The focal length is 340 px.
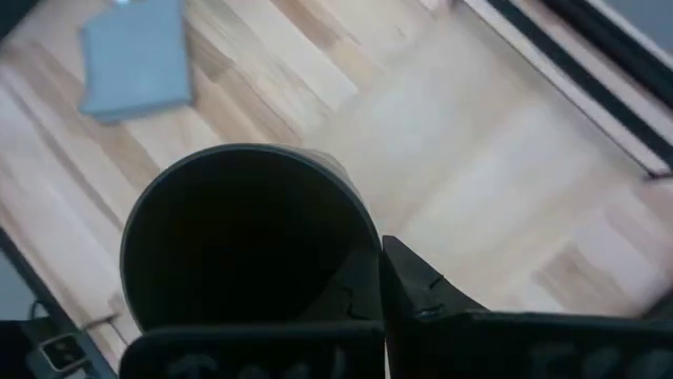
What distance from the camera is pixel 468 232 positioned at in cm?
26.4

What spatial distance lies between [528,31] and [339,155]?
6.56 inches

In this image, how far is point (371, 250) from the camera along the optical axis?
0.096m

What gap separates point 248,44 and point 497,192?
0.370m

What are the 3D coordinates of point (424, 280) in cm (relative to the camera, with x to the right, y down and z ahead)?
(1.9, 1.9, 7.4)

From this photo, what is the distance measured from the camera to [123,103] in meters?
0.454

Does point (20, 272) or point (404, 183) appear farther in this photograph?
point (20, 272)

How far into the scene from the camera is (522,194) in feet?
0.855

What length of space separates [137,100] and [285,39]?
214 millimetres

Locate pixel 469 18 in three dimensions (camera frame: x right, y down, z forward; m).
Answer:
(0.106, -0.140, 0.274)

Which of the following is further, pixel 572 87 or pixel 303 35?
pixel 303 35

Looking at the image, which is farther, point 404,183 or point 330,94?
point 330,94

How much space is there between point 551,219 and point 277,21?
400 millimetres

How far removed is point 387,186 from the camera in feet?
0.902

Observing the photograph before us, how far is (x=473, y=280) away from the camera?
0.859ft

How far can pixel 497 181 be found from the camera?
0.864 feet

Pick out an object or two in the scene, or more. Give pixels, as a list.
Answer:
- black cup [247,247]

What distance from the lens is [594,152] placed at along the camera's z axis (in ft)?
0.837
